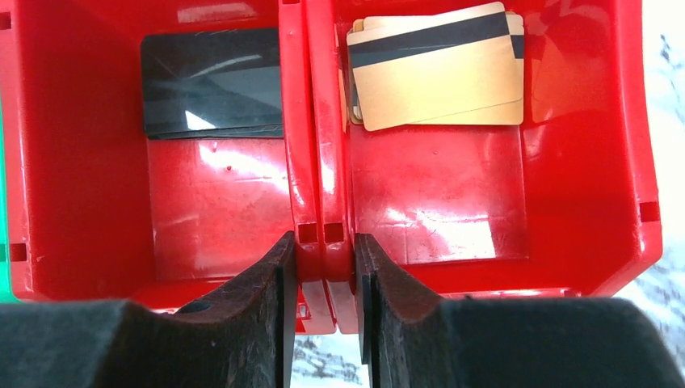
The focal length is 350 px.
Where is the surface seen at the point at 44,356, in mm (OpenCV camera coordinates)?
(-27, 14, 31)

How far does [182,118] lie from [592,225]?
0.212 m

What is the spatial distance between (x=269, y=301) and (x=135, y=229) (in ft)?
0.494

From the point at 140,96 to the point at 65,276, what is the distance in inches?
4.19

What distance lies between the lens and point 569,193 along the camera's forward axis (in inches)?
6.35

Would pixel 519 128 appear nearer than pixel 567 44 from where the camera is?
No

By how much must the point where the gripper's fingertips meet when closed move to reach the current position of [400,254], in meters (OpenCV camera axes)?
(0.038, 0.014, 0.049)

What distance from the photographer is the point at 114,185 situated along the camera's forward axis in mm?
177

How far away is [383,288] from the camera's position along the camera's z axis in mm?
84

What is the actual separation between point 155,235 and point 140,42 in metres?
0.112

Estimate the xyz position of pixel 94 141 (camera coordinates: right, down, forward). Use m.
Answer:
(-0.121, -0.026, 0.166)

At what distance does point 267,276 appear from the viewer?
3.68 inches

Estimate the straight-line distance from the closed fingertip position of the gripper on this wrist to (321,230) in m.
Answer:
0.023

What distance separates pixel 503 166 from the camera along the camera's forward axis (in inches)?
7.72

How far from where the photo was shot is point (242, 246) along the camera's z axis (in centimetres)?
20.3

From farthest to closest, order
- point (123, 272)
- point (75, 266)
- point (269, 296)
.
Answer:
point (123, 272) → point (75, 266) → point (269, 296)

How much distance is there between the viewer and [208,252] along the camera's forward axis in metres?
0.204

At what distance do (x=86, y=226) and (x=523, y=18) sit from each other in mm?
241

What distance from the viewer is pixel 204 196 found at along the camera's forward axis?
0.204 metres

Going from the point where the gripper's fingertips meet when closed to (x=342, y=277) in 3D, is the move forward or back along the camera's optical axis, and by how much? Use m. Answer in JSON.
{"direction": "back", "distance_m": 0.022}

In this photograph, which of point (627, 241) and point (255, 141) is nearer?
point (627, 241)

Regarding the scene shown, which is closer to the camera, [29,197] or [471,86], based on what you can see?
[29,197]

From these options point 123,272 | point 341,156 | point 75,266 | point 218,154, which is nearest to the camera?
point 341,156

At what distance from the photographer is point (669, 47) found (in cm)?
19.4

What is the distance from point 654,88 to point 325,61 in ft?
0.638

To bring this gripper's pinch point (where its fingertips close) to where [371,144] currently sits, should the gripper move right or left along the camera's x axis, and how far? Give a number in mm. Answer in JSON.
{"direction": "right", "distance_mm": 22}

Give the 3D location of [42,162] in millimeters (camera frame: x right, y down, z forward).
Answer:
(-123, -14, 140)
